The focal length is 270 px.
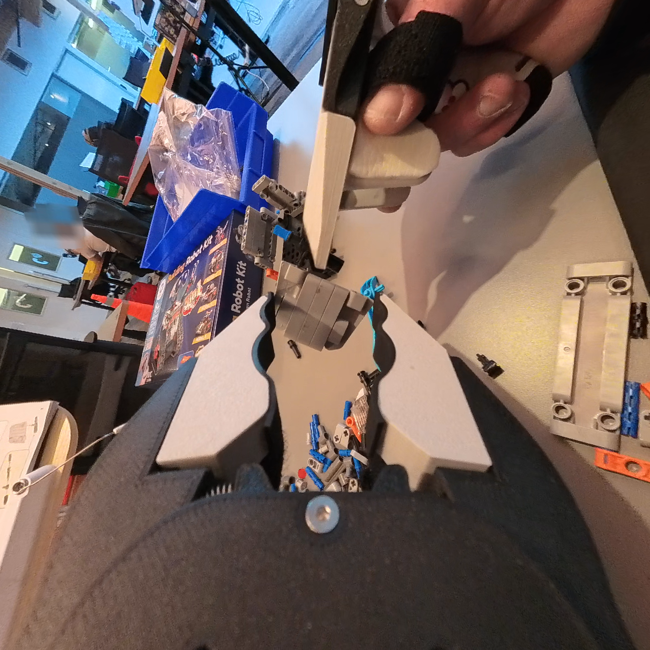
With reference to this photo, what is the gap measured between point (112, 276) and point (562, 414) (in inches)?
198.11

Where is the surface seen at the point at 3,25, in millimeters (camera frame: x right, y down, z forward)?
(-5321, -4946, 4510)

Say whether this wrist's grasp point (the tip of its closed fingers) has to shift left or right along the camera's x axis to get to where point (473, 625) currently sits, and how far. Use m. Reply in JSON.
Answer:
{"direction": "right", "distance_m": 0.021}

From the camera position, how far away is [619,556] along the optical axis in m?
0.116

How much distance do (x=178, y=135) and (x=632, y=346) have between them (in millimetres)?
581

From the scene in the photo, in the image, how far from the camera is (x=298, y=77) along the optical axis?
2238 millimetres

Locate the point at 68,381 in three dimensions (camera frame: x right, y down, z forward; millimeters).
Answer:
(-969, 213, 1030)

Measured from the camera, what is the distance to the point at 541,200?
169 mm

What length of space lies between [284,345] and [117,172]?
10.566ft

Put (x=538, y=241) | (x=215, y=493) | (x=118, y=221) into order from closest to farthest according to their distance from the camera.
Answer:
(x=215, y=493), (x=538, y=241), (x=118, y=221)

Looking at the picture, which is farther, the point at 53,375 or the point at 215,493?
the point at 53,375

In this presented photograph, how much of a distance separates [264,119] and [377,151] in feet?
1.404

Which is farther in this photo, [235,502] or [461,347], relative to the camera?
[461,347]

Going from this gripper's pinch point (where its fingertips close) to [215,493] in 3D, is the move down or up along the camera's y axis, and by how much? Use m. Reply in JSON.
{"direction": "down", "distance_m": 0.055}

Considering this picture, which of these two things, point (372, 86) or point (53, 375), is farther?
point (53, 375)

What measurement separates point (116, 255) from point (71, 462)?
13.616 ft

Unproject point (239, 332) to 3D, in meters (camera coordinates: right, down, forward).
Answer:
(-0.032, 0.003, 0.103)

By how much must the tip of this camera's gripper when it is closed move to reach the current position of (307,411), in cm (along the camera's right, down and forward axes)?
(-1.7, 9.9, 11.4)

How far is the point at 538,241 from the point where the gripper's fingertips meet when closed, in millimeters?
134

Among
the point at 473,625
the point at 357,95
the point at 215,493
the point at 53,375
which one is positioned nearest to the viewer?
the point at 473,625

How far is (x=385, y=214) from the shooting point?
256mm

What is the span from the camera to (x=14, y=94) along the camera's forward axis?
477.5 centimetres

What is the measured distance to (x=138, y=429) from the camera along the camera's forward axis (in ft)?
0.225

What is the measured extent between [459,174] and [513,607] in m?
0.247

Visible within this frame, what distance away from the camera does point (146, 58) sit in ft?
12.951

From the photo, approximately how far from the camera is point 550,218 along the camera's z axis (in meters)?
0.163

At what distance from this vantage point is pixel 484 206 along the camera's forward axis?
0.193 m
